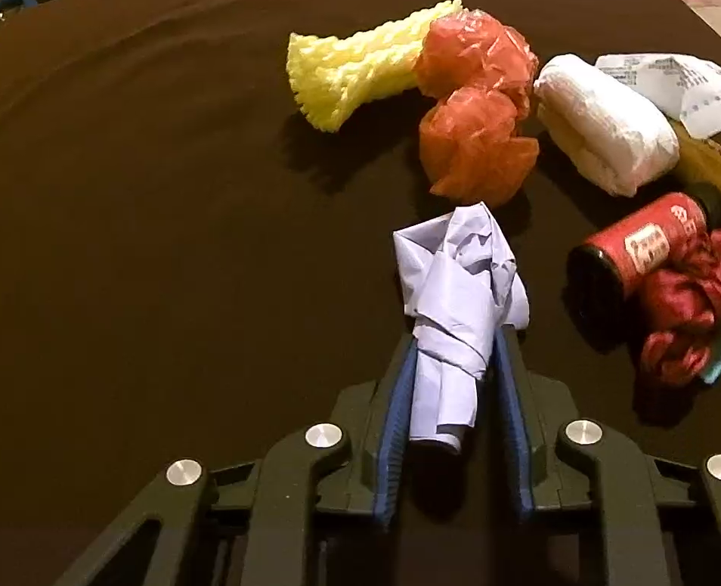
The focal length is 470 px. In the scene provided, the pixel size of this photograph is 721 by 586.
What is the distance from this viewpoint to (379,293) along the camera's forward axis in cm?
14.5

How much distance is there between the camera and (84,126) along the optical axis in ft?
0.681

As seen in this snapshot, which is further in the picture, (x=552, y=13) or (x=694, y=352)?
(x=552, y=13)

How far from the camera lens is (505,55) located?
0.451 feet

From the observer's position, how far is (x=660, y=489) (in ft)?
0.201

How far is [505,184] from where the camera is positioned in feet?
0.468

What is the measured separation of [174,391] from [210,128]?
12.1 centimetres

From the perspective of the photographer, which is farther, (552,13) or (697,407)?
(552,13)

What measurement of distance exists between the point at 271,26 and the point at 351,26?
5.1 cm

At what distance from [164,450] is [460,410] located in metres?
0.085

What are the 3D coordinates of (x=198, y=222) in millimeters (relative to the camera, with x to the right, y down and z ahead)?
(-62, -24, 165)

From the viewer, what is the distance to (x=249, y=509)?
7.2 cm

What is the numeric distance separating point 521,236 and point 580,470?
3.89 inches

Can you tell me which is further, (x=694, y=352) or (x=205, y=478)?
(x=694, y=352)

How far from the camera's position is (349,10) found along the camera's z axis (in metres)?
0.252

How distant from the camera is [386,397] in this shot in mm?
94

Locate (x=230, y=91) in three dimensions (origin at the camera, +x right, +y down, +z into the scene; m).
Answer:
(-0.069, -0.097, 0.211)
